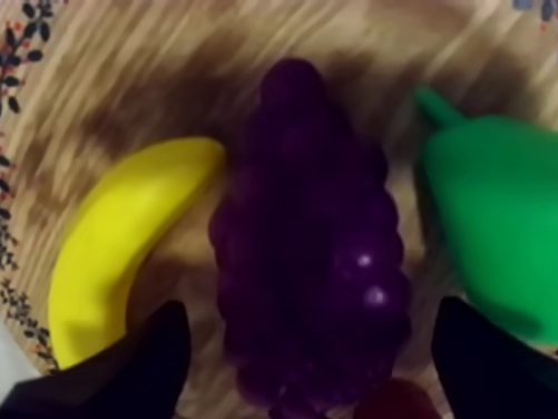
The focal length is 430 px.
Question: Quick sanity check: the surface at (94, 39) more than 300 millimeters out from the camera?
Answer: no

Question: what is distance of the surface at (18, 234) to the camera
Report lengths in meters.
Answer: roughly 0.179 meters

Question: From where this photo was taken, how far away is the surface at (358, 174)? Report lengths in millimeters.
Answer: roughly 109 millimeters

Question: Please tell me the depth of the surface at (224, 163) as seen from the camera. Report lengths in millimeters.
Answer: roughly 150 millimeters

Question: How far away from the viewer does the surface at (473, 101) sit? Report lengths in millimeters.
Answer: roughly 141 millimeters

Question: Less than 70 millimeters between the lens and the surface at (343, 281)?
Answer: no

